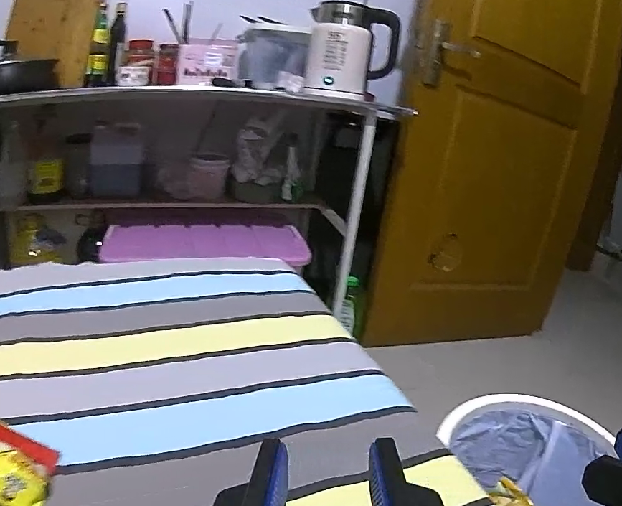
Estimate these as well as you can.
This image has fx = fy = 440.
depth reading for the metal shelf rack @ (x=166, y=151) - 1.307 m.
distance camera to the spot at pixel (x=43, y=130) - 1.043 m.
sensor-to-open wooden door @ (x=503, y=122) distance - 1.176 m.
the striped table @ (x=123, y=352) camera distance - 0.346 m.
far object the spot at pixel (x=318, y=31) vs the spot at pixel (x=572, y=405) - The spot at pixel (x=572, y=405).
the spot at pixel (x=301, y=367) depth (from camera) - 0.361 m.
